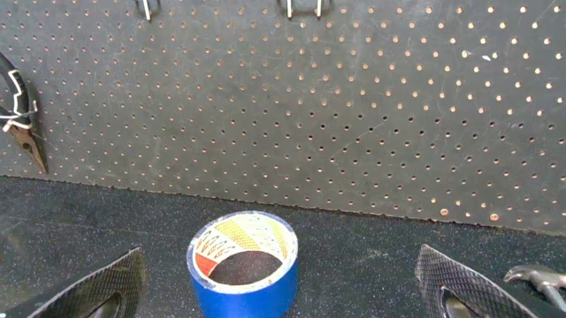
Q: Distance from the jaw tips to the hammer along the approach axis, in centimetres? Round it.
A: 10cm from the fingertips.
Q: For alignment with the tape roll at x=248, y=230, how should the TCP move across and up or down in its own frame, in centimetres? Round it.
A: The gripper should go 3cm to the left and 12cm down.
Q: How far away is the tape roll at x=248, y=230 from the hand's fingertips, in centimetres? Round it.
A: My estimate: 19cm.
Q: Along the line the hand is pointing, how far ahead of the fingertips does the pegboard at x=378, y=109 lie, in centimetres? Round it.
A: The pegboard is 21cm ahead.
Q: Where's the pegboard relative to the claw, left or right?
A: Right!
